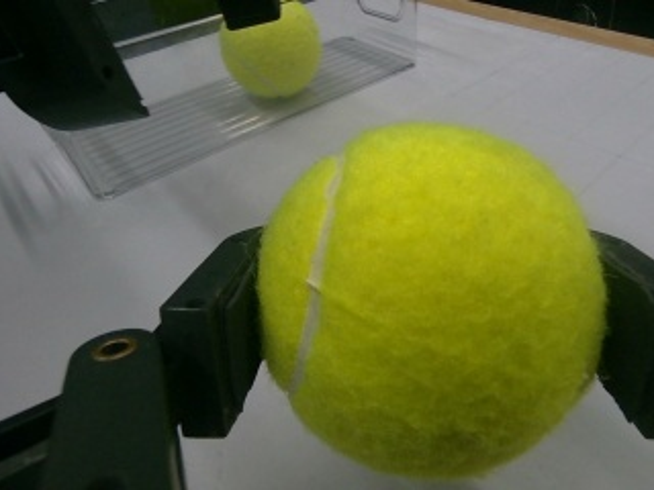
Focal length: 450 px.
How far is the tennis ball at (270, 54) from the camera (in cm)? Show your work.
Physical size ≈ 6.0 cm
Endpoints: (228, 68), (317, 39)
Size in the image = √((317 − 228)² + (68 − 39)²) = 94 px
Distance = focal length × physical size ÷ size in the image = 450 × 6.0 ÷ 94 = 28.7 cm
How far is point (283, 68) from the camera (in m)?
0.280
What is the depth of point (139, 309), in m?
0.182
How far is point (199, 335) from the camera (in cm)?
6.3
